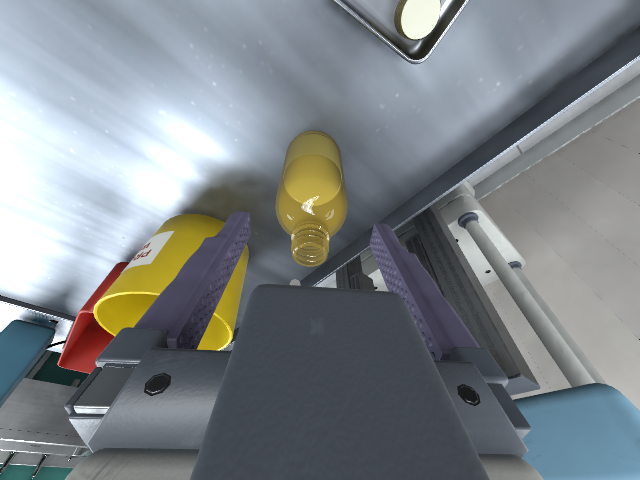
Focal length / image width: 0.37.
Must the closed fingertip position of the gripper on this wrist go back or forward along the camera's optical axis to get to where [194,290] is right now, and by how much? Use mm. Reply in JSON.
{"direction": "back", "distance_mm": 76}

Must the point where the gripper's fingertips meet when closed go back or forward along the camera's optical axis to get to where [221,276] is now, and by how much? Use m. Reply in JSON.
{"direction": "back", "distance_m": 0.056}

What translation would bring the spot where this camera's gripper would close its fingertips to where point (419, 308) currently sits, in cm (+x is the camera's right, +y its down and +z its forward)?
(4.4, 3.4, -7.1)

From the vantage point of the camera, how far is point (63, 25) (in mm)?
202

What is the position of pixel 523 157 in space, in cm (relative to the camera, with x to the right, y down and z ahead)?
(96.5, -39.1, 119.2)

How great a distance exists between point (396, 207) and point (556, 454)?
0.25m

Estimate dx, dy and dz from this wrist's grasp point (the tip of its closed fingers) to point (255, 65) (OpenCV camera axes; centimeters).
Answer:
(-5.1, -14.6, 5.2)

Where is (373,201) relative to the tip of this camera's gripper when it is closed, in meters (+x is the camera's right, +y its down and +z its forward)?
(0.073, -0.041, 0.150)

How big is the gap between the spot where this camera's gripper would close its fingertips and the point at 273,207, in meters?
0.17

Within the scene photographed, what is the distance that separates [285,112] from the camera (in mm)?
247

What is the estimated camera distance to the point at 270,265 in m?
0.40

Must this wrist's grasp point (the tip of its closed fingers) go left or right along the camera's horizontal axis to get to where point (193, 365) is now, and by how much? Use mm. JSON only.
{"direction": "left", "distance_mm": 23}

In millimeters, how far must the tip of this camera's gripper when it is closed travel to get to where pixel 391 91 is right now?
163

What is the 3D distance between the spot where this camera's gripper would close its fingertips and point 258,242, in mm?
216

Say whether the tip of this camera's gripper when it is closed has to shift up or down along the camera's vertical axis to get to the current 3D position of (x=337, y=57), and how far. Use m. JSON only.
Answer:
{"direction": "up", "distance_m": 0.150}

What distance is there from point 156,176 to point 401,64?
0.28 meters

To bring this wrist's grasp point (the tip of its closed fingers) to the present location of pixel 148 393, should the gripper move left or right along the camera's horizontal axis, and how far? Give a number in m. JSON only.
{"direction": "left", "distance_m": 0.029}

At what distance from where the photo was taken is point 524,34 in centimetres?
20.6

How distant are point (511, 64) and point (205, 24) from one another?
10.27 inches

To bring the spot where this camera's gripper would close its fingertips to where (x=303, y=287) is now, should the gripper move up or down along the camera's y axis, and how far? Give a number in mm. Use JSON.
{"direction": "down", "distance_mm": 17}
